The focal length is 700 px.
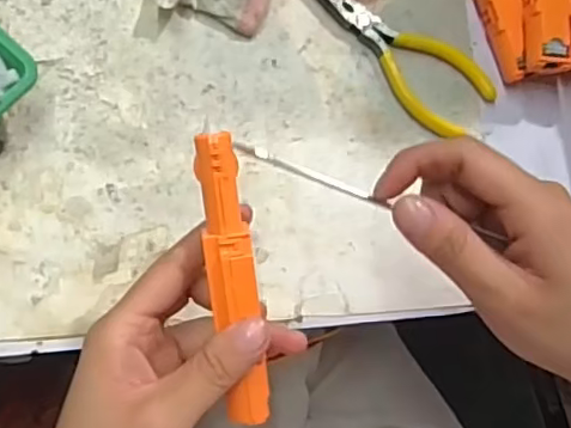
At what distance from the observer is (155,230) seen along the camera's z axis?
14.36 inches

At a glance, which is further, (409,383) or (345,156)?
(409,383)

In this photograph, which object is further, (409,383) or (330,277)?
(409,383)

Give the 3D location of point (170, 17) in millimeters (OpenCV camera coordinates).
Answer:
(-64, -110, 388)

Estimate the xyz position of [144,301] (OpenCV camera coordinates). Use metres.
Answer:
(-0.057, 0.035, 0.280)

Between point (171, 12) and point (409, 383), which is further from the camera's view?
point (409, 383)

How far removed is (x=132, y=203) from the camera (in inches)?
14.35

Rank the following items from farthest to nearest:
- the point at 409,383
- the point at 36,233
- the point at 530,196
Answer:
the point at 409,383 → the point at 36,233 → the point at 530,196

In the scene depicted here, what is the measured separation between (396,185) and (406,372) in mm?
289

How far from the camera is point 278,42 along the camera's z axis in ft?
1.30

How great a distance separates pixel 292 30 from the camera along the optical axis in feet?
1.30

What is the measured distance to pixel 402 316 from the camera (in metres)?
0.37

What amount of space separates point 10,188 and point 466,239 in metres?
0.23

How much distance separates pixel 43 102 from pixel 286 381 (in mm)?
238

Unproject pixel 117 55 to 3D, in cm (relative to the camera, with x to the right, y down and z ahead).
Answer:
(-9.1, -8.7, 37.9)

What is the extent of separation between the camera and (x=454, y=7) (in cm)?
41.7

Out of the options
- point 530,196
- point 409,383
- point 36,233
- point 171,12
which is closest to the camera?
point 530,196

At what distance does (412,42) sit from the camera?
40.1cm

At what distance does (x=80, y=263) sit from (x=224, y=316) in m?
0.11

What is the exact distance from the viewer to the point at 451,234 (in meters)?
0.27

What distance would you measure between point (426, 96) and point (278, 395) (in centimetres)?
21.6

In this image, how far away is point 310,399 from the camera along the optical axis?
49.8 centimetres

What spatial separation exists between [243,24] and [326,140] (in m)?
0.08
